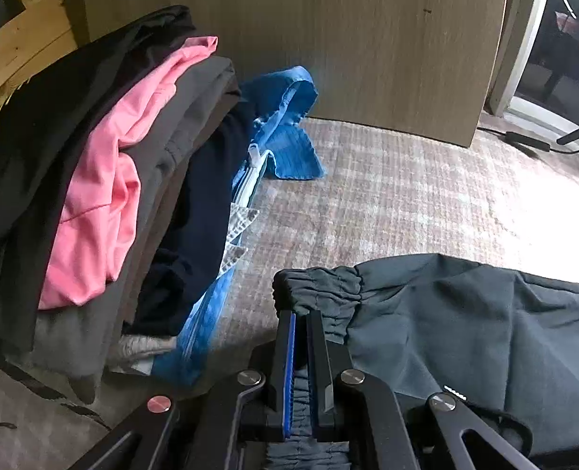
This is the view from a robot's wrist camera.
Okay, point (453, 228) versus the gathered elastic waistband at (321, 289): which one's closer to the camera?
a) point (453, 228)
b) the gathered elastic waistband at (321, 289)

b

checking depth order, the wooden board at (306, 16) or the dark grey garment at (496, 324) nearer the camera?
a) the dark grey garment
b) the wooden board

a

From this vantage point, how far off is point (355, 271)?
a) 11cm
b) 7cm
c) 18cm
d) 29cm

c

